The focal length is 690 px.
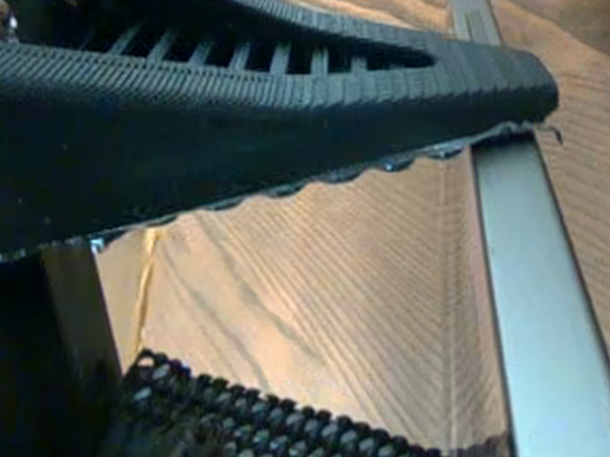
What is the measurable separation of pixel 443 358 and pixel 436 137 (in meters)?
0.222

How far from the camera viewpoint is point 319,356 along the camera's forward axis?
1.267 feet

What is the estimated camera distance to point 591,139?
21.3 cm

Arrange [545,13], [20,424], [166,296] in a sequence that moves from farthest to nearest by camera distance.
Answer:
[166,296], [545,13], [20,424]

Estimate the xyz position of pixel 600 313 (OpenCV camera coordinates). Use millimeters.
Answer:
(93, 27, 205)

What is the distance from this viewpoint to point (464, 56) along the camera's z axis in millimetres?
81

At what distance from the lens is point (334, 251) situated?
38.0cm

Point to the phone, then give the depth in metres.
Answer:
(551,343), 0.047 metres

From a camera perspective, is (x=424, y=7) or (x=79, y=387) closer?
(x=79, y=387)

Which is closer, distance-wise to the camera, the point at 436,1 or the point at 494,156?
the point at 494,156

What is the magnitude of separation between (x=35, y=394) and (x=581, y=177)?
0.170 meters

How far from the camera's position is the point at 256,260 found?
1.607 feet

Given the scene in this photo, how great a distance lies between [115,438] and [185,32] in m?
0.085

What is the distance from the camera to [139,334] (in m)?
0.798

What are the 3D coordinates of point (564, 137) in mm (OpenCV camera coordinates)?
(89, -31, 225)

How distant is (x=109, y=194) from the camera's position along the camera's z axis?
6.3 cm

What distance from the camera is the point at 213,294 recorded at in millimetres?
569

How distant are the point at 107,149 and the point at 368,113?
24 mm
